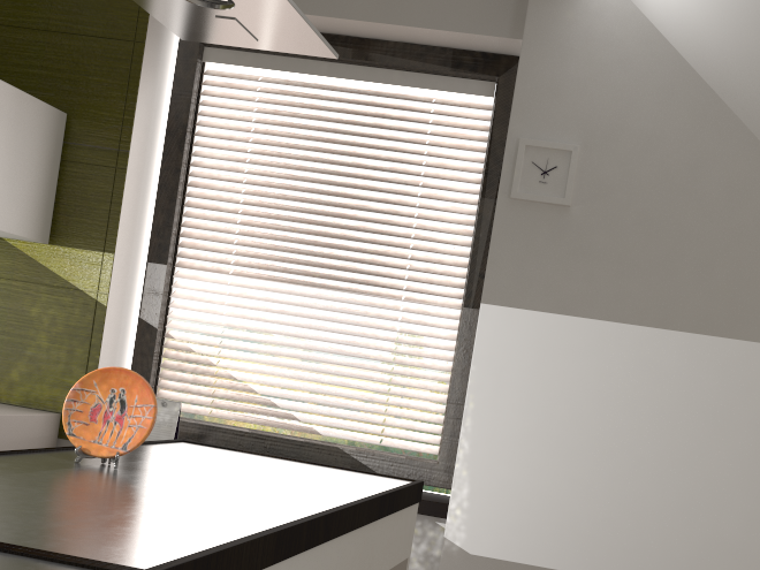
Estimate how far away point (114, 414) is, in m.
1.960
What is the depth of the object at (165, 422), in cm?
336.4
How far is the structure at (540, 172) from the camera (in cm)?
305.3
